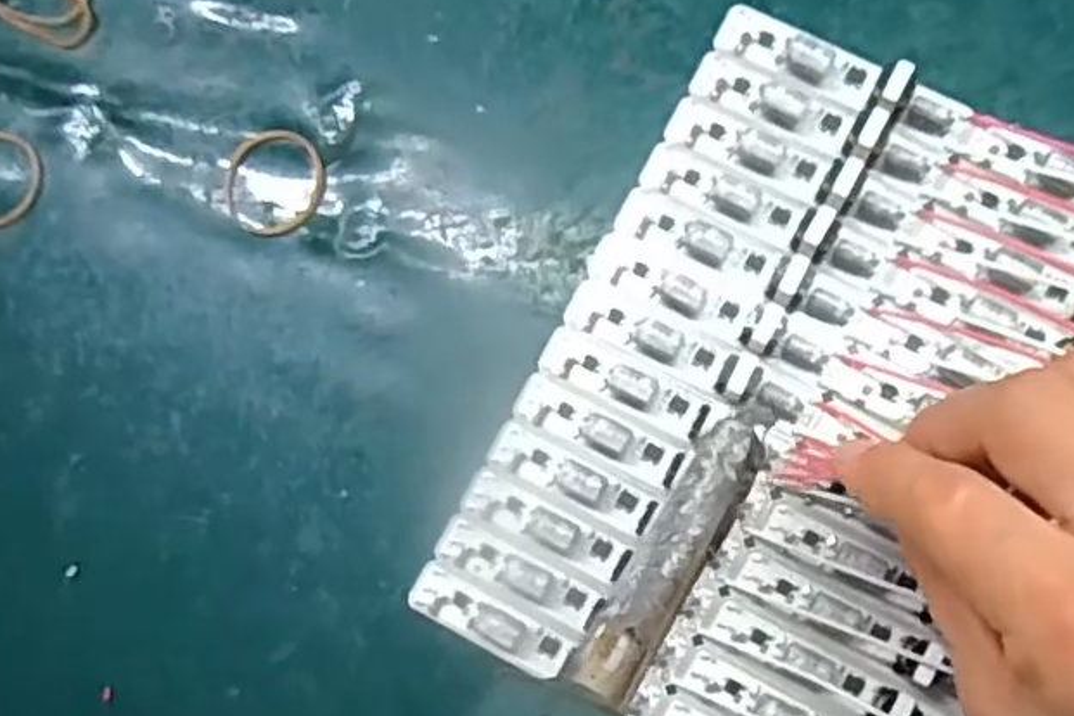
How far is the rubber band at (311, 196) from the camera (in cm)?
29.9
